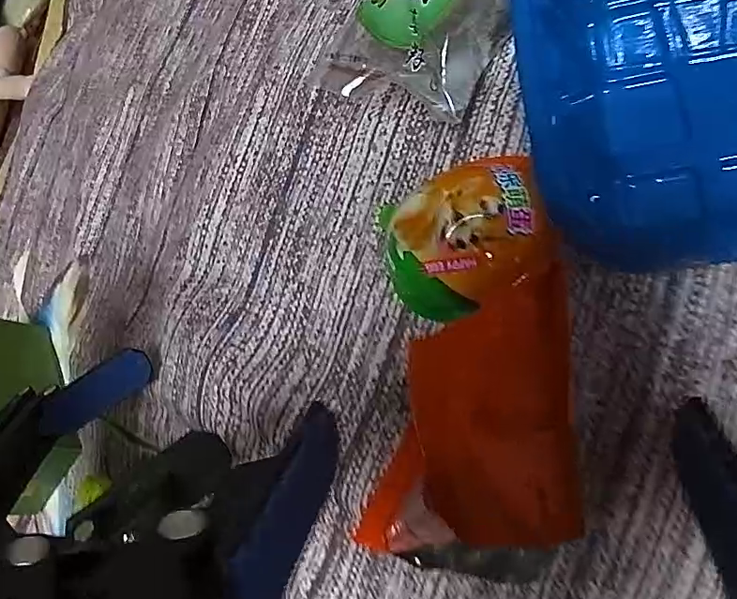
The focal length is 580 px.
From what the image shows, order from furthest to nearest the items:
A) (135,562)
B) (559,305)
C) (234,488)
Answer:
1. (559,305)
2. (234,488)
3. (135,562)

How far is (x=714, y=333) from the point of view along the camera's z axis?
143 mm

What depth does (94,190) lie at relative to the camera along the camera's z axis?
353 mm

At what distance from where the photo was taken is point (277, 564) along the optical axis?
0.304 ft

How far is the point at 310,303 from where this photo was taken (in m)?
0.23

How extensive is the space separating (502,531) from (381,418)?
0.10 metres

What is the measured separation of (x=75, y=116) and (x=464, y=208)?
366mm

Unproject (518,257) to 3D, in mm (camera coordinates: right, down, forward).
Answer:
(45, -13, 169)

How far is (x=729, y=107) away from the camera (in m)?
0.15

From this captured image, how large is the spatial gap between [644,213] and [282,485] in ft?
0.43

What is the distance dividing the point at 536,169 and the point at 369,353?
0.10m

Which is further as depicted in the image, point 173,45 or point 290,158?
point 173,45

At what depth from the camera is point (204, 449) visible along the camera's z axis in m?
0.16

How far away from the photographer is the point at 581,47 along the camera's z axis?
168 mm

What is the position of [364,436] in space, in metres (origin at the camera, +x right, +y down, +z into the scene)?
(-0.003, 0.048, 0.200)

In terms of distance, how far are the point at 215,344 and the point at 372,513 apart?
4.23 inches

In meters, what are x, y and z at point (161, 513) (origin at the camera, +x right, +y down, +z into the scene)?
(-0.059, 0.058, 0.144)

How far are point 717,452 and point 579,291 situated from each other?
0.09m

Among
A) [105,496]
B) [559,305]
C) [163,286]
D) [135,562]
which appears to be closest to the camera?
[135,562]

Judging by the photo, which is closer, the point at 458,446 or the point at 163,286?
the point at 458,446

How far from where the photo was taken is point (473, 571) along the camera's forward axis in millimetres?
141

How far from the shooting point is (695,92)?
0.510 feet
